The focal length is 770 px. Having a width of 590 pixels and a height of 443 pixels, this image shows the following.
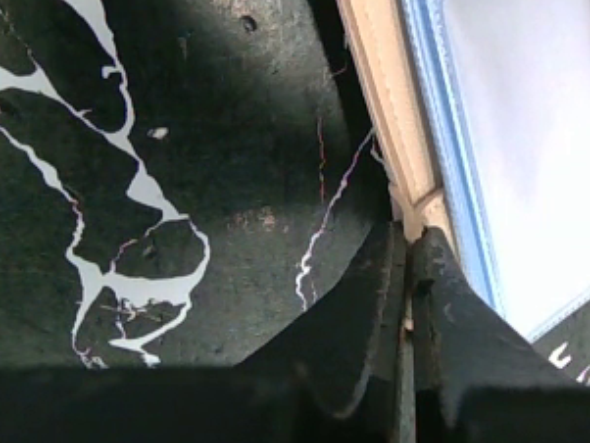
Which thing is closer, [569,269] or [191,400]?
[191,400]

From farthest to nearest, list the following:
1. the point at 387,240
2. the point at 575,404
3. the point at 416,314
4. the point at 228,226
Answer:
the point at 228,226 → the point at 387,240 → the point at 416,314 → the point at 575,404

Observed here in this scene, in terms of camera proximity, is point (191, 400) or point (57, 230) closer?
point (191, 400)

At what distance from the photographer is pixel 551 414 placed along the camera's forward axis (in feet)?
0.11

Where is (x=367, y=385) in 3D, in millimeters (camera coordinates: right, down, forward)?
(7, 16, 75)

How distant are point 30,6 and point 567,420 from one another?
0.390 ft

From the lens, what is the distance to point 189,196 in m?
0.15

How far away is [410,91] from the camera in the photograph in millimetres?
136

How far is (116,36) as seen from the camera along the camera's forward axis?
134mm

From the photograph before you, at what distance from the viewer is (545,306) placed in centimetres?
17.4

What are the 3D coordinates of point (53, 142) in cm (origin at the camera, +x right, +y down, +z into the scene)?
(-4.1, -1.4, 14.0)

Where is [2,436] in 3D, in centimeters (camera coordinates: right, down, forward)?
(-1.2, 0.9, 3.5)

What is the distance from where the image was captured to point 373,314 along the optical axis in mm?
97

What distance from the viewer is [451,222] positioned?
15.2 centimetres

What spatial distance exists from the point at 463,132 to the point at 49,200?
7.6 cm

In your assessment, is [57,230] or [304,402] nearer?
[304,402]

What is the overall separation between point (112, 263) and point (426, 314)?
7.6 cm

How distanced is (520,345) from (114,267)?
9.2cm

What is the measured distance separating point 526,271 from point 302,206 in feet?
0.17

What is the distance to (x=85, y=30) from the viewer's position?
13.3 cm

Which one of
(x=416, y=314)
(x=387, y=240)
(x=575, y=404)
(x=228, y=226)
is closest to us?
(x=575, y=404)

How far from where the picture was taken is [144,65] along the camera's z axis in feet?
0.45

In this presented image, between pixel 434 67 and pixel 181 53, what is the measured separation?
0.148 feet
